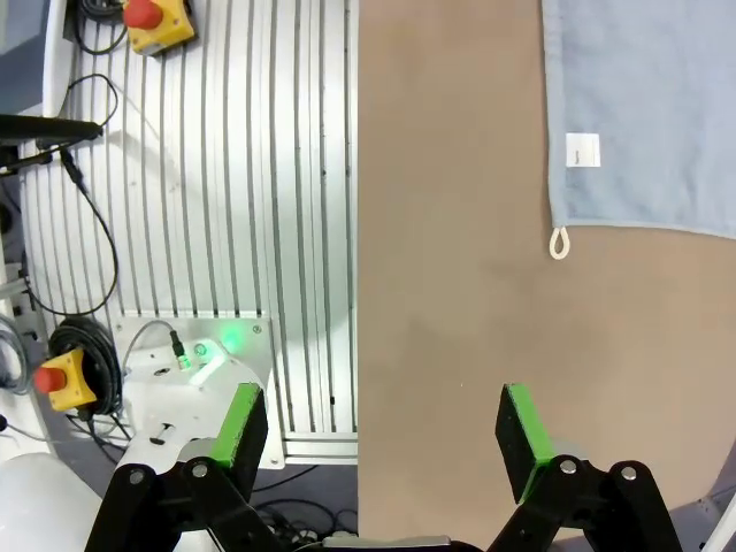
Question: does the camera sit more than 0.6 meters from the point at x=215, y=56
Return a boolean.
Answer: False

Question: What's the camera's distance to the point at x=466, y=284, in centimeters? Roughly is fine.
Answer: 37

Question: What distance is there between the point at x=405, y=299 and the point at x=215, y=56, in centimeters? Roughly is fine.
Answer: 38

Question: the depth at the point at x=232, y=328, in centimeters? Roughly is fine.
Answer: 52

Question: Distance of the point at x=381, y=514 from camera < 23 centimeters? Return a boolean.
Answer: False

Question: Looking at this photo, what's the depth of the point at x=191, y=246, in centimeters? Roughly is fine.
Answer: 50

